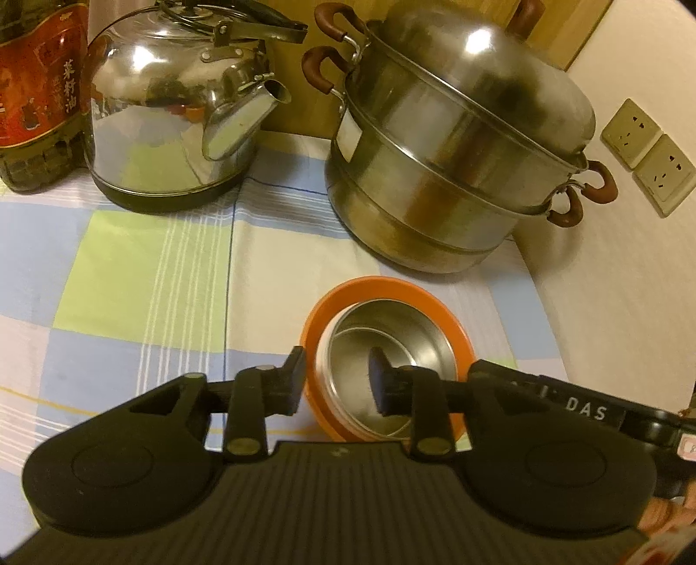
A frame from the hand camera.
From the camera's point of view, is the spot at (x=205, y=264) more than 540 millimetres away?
nope
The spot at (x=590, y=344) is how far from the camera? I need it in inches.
The spot at (x=590, y=344) is at a depth of 14.5 inches.
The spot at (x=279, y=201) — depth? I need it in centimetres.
The camera is separated from the spot at (x=279, y=201) by 39.2 centimetres.
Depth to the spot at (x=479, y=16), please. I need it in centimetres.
Looking through the camera, the spot at (x=479, y=16) is about 20.0 centimetres away.
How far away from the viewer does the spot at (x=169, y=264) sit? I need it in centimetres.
Measured from the camera, the spot at (x=169, y=264) is 29.9 centimetres away.
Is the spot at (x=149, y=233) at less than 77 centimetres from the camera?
yep
